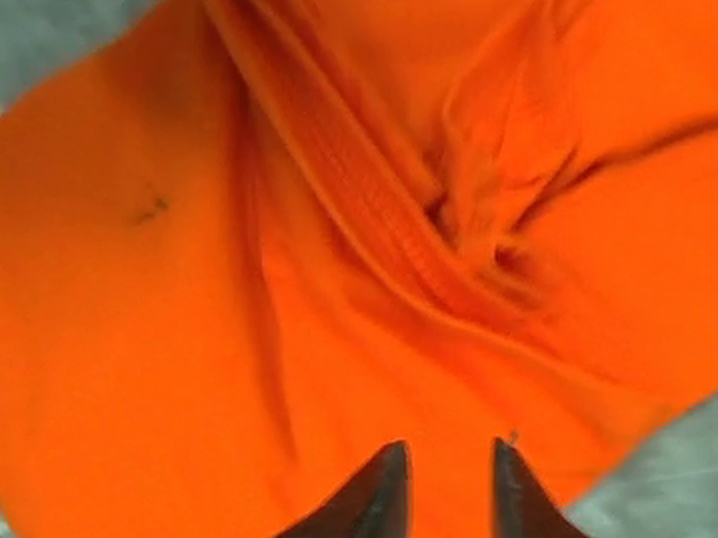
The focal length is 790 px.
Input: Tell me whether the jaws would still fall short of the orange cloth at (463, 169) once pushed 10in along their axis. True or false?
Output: false
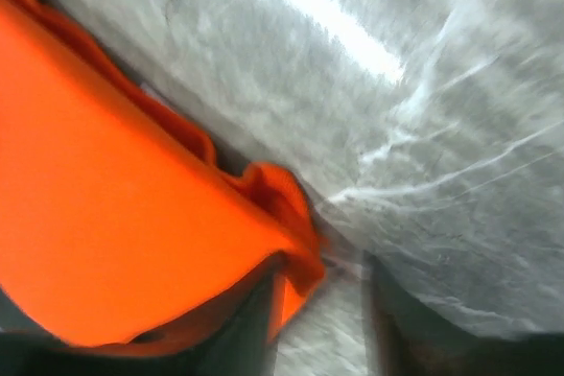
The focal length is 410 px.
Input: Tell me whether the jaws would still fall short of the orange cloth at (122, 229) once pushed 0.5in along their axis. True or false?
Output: true
